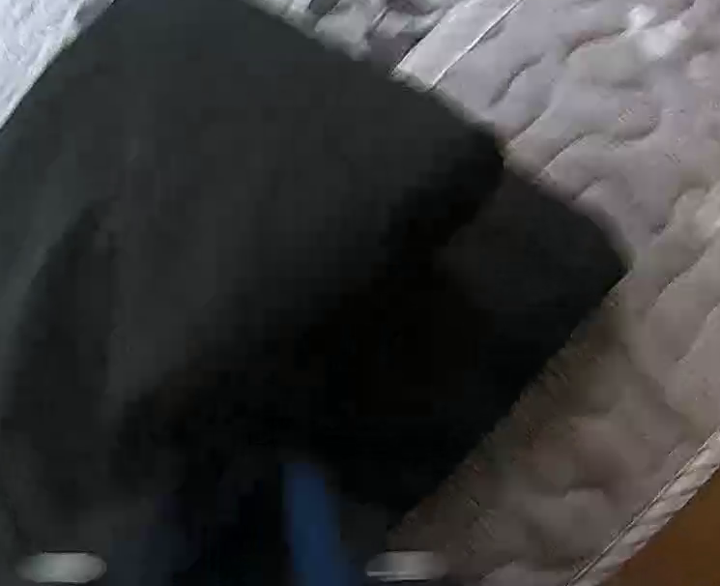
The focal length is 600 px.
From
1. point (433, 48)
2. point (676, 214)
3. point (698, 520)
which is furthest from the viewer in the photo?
point (433, 48)

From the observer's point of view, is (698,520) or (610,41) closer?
(698,520)

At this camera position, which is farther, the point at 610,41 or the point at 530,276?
the point at 610,41

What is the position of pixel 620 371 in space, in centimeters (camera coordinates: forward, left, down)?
(14.3, -6.9, 1.9)

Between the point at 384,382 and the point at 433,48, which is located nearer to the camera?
the point at 384,382

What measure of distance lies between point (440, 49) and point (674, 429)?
13.3 cm

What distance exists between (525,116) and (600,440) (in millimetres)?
93

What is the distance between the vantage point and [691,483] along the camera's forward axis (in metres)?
0.131

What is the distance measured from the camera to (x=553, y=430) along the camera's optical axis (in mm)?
143

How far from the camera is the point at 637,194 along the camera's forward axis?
0.503 ft

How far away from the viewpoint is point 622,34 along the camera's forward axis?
6.58 inches

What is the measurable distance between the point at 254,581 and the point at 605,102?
0.163 meters

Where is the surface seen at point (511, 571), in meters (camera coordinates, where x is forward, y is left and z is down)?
(0.135, -0.041, 0.068)

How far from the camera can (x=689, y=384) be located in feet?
0.454

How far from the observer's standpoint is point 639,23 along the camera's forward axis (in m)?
0.167

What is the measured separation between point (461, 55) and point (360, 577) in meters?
0.159

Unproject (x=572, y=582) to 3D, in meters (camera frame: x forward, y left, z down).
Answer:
(0.132, -0.057, 0.071)

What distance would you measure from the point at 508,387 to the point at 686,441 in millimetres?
52

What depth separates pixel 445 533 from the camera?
0.141 meters

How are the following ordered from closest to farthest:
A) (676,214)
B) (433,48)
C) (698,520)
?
(698,520), (676,214), (433,48)

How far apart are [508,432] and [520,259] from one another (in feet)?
0.141

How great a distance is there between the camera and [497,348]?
0.140 m

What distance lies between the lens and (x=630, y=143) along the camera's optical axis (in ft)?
0.515
